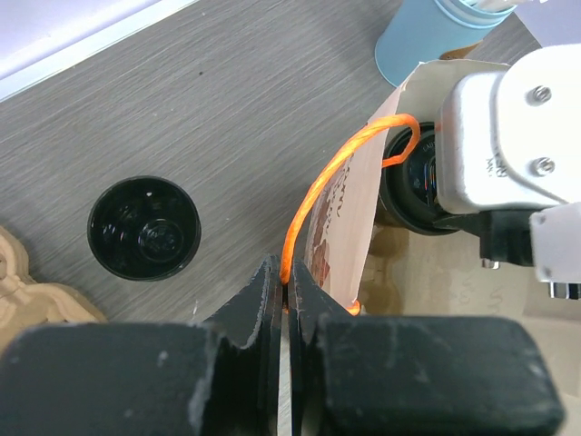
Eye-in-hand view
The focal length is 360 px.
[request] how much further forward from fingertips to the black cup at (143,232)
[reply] Looks like 5.9 inches.
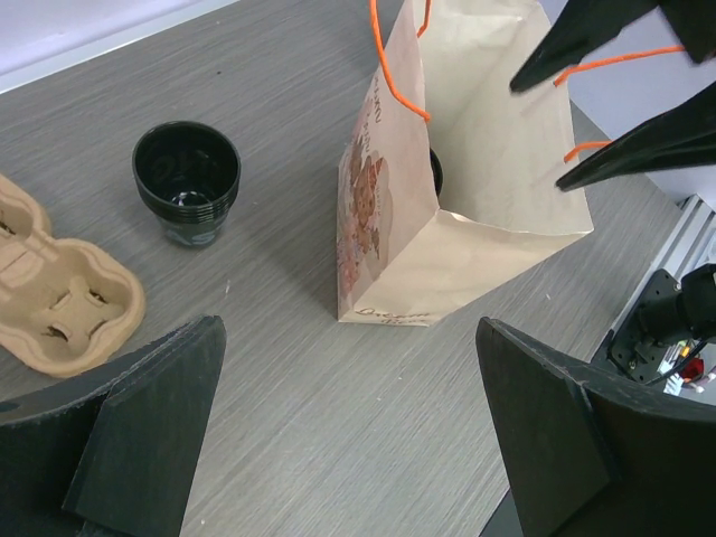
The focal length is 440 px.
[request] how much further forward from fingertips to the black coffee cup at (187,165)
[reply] Looks like 10.9 inches.
